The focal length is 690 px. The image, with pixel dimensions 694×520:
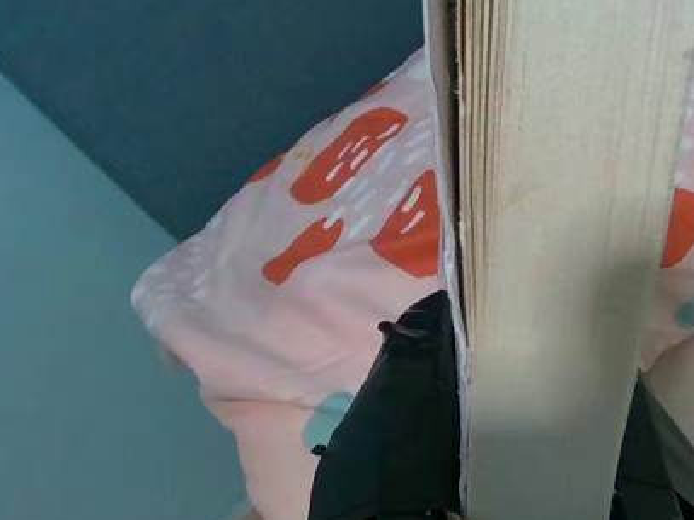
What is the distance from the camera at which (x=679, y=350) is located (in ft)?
1.252

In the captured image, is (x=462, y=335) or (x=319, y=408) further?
(x=319, y=408)

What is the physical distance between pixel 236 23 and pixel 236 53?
0.027 m

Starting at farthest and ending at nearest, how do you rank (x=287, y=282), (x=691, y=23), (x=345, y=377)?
(x=287, y=282), (x=345, y=377), (x=691, y=23)

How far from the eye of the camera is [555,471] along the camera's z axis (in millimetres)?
60

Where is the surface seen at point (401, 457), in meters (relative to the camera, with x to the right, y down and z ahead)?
(0.006, 0.020, 0.070)

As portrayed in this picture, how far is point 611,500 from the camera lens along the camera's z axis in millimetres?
61

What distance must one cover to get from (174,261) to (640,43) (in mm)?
539

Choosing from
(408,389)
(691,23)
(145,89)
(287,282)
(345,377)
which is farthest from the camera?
(145,89)

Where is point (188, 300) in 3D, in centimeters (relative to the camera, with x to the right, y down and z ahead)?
(-11.0, 2.8, 50.1)

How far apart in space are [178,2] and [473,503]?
24.07 inches

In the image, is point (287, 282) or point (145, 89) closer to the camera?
point (287, 282)

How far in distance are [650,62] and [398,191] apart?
1.163 feet

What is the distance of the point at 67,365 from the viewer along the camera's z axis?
83.5cm

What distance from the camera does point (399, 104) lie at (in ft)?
1.569

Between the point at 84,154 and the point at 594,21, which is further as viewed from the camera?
the point at 84,154

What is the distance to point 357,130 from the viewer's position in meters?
0.492

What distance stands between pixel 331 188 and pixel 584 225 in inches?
16.03

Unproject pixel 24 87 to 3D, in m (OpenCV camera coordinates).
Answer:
(-0.267, -0.145, 0.603)

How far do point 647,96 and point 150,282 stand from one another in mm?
523

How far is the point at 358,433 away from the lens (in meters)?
0.075

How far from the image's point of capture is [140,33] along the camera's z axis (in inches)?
23.76

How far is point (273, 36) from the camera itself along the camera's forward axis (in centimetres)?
64.1
